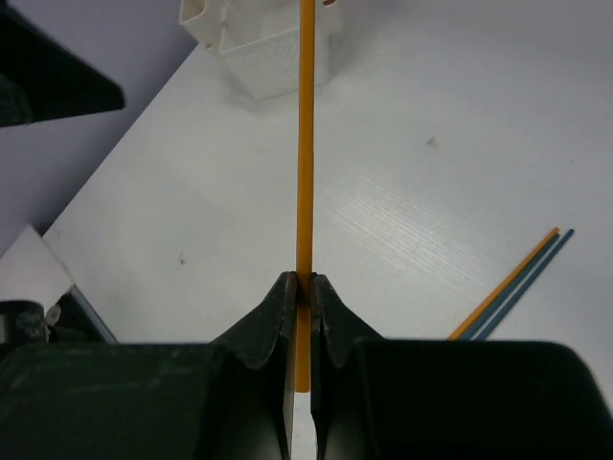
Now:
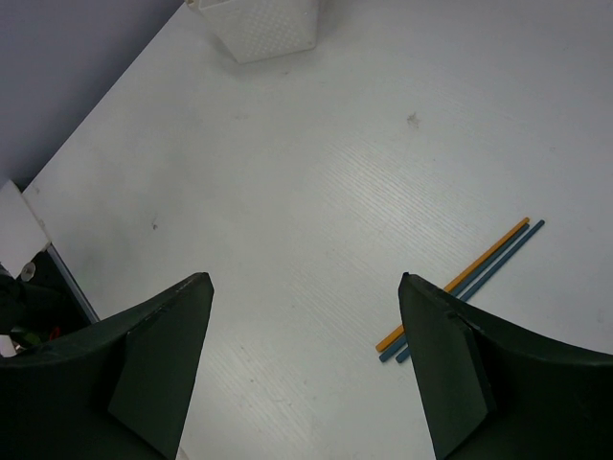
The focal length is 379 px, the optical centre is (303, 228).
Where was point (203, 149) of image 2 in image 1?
[226, 183]
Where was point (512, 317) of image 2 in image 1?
[556, 325]
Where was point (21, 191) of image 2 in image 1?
[41, 235]
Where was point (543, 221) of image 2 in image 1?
[572, 230]
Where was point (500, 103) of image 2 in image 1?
[515, 123]
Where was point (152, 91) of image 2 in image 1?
[170, 131]
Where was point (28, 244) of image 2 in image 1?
[50, 288]
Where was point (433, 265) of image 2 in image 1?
[469, 280]
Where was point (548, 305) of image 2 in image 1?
[590, 311]
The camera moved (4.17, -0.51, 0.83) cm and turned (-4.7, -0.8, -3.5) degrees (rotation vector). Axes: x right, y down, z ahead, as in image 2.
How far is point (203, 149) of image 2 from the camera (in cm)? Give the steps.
Match in image 1: (226, 183)
Lens distortion: small
With the camera's turn undone = (226, 183) rotated by (4.7, 0.8, 3.5) degrees = (234, 147)
Shift in x = 234 - 203 = 31 px
Pixels from centre = 234 - 303 = -69 px
Depth = (focal length * move right - pixels from centre * move ahead) / shift = (379 * 4.17 - (-69) * 0.83) / 31 = (1580.43 - (-57.27)) / 31 = 1637.7 / 31 = 52.8 cm
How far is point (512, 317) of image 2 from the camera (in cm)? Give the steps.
Match in image 1: (556, 325)
Lens distortion: small
With the camera's turn undone = (556, 325) rotated by (4.7, 0.8, 3.5) degrees = (553, 308)
Shift in x = 553 - 512 = 41 px
Pixels from centre = 553 - 303 = 250 px
Depth = (focal length * move right - pixels from centre * move ahead) / shift = (379 * 4.17 - 250 * 0.83) / 41 = (1580.43 - 207.5) / 41 = 1372.93 / 41 = 33.5 cm
